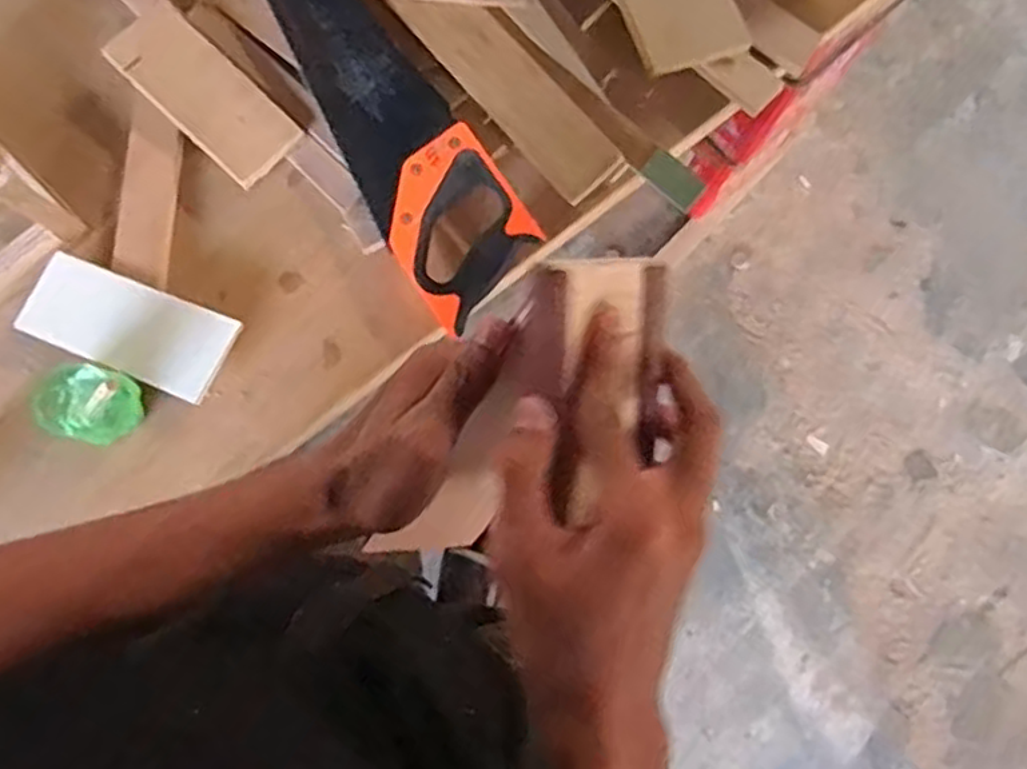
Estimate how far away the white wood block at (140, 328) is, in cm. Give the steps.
Opposite edges: (34, 286), (222, 365)
True size ≈ 16.6 cm
Apparent size = √((222 − 34)² + (365 − 286)²) = 204 px
Focal length ≈ 820 px
Depth = focal length × true size ÷ apparent size = 820 × 16.6 ÷ 204 = 66.7 cm
